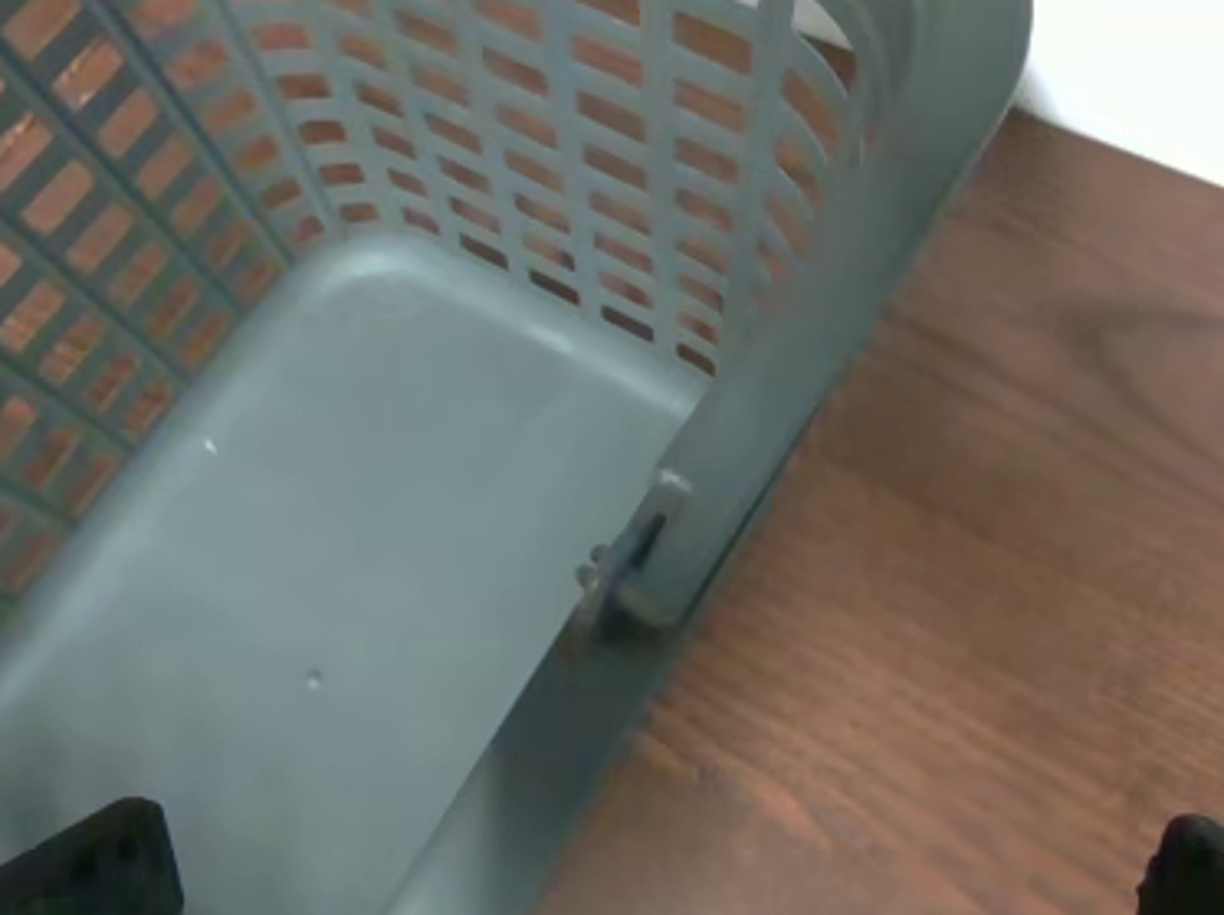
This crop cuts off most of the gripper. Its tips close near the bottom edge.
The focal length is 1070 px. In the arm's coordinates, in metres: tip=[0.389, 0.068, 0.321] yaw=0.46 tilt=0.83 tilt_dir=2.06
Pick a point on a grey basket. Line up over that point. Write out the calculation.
Grey basket: pixel (529, 152)
Where the gripper would land: (694, 902)
Error right in the image ~ -0.055 m
Error up in the image ~ 0.235 m
Image right, in the arm's axes = (cos(yaw), sin(yaw)) = (cos(0.46), sin(0.46)) = (0.896, 0.444)
Image up, in the arm's axes = (-sin(yaw), cos(yaw)) = (-0.444, 0.896)
Move = error right * image right + error up * image up = -0.055 * (0.896, 0.444) + 0.235 * (-0.444, 0.896) = (-0.154, 0.186) m
Goal = tip + move = (0.389, 0.068) + (-0.154, 0.186) = (0.235, 0.254) m
Distance to move = sqrt((-0.154)**2 + 0.186**2) = 0.241 m
Lined up already (within 0.02 m)? 0.241 >= 0.02, so no
